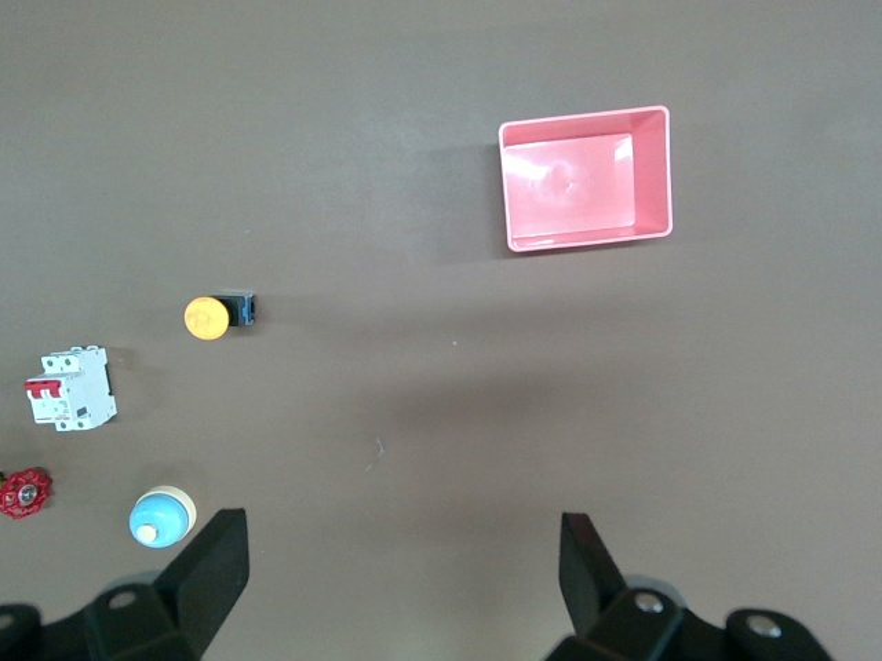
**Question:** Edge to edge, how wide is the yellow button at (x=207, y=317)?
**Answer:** Around 3.8 cm across.

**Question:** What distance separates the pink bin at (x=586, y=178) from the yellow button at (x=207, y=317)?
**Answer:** The distance is about 37.7 cm.

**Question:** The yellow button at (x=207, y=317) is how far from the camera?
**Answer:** 46.6 cm.

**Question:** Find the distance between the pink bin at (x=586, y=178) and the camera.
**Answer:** 52.1 cm or so.

